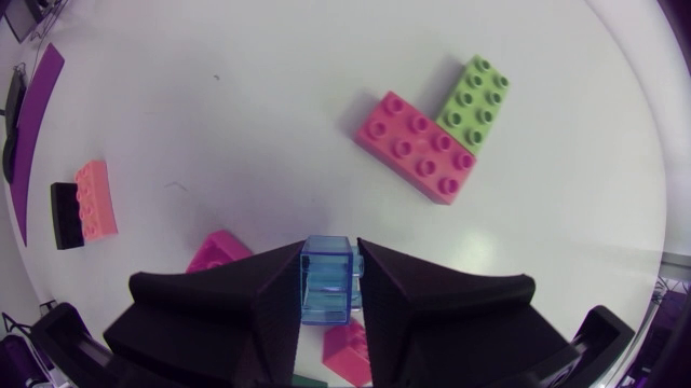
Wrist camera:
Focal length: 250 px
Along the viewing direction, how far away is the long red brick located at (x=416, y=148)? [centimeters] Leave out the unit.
12.0
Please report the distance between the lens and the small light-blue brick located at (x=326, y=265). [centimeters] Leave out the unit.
10.2
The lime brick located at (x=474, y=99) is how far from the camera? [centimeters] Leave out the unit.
12.2
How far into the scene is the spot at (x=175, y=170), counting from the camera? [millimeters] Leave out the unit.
139
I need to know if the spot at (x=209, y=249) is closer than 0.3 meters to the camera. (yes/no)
Yes
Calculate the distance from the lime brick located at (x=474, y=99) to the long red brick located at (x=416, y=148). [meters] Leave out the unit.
0.050
